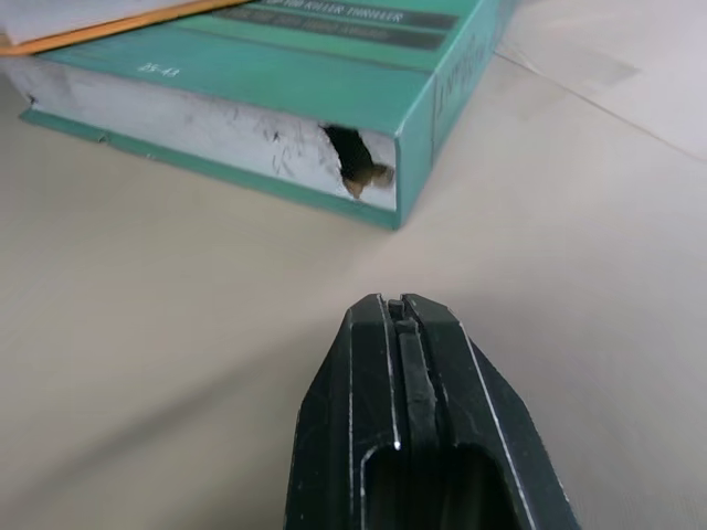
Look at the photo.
Operator: the depth at pixel 529,76 (inches)?
Robot: About 6 inches from the camera.
Operator: Need depth of pixel 563,126 from the camera. (Unit: inches)
Robot: Roughly 5 inches from the viewpoint.
Operator: the depth at pixel 600,395 (inches)?
Robot: About 3 inches from the camera.
Operator: I'm trying to tell which is farther from the camera, pixel 645,506 or pixel 403,279.
Robot: That's pixel 403,279.
Operator: If you measured straight from pixel 529,76 to pixel 600,395 with a ruler, what would you get (inches)?
Robot: About 5 inches, straight-line.
